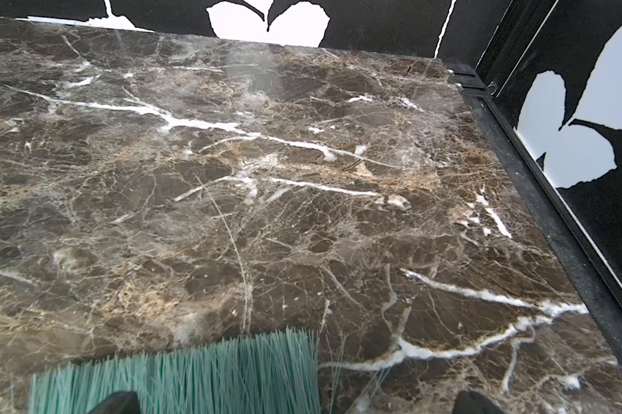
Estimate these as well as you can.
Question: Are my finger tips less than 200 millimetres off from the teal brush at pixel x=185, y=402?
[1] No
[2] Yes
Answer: 2

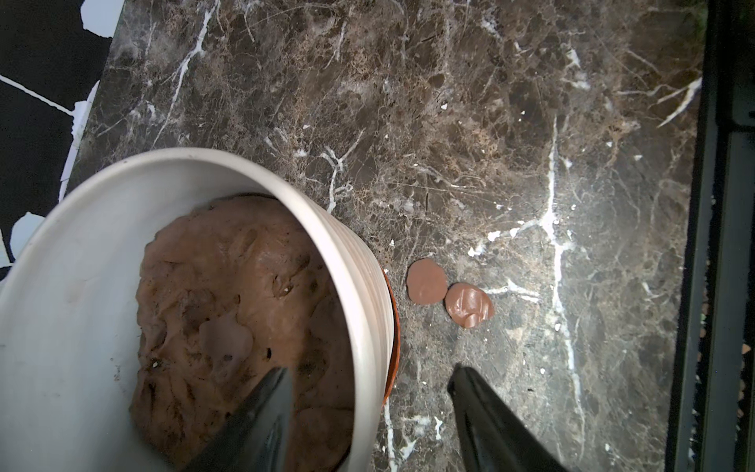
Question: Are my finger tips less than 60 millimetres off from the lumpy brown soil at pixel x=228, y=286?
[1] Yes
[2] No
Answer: 2

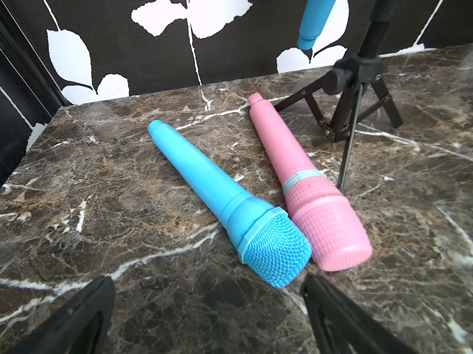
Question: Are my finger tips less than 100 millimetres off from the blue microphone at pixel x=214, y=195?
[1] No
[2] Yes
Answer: 2

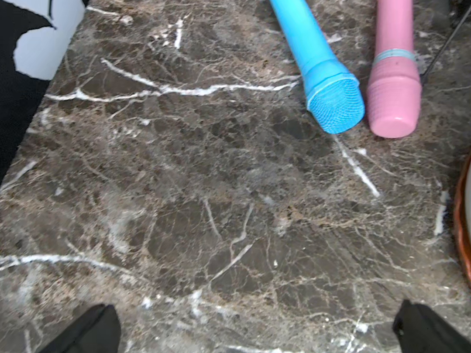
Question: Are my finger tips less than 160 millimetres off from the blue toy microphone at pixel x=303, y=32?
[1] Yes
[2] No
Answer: 2

